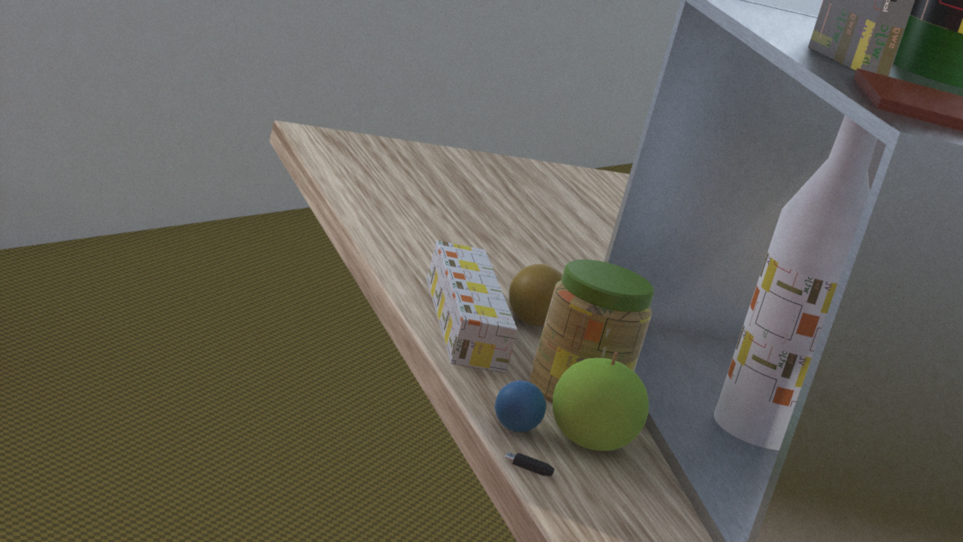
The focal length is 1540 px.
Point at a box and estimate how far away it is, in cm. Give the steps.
Position in the image: (471, 308)
Edge pixels: (437, 316), (504, 297)
Size in pixels = sqrt((504 - 437)^2 + (316 - 297)^2) = 70 px
True size ≈ 6.4 cm
Depth = focal length * true size / size in pixels = 1540 * 6.4 / 70 = 140.8 cm
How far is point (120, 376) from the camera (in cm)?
323.6
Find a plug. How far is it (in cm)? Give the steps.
Position in the image: (530, 464)
Edge pixels: (505, 454), (553, 472)
Size in pixels = sqrt((553 - 505)^2 + (472 - 454)^2) = 51 px
True size ≈ 3.7 cm
Depth = focal length * true size / size in pixels = 1540 * 3.7 / 51 = 111.7 cm
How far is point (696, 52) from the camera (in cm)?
137.1
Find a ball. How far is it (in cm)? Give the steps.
Position in the image: (533, 292)
Edge pixels: (521, 319), (542, 264)
Size in pixels = sqrt((542 - 521)^2 + (319 - 264)^2) = 59 px
True size ≈ 5.3 cm
Depth = focal length * true size / size in pixels = 1540 * 5.3 / 59 = 138.3 cm
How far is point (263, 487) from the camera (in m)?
2.947
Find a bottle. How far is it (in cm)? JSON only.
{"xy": [795, 293], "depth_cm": 122.2}
